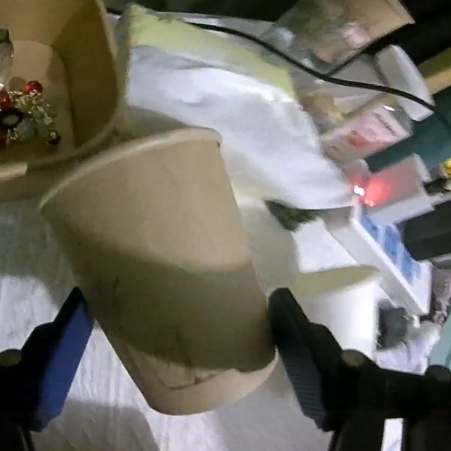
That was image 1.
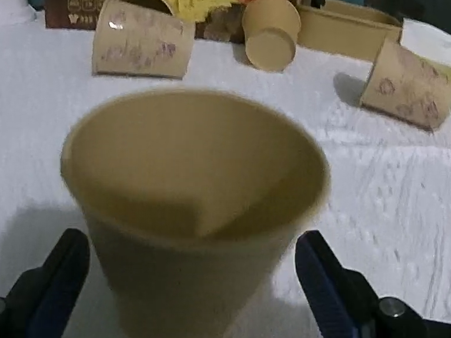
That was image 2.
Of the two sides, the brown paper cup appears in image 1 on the left.
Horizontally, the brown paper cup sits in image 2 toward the left.
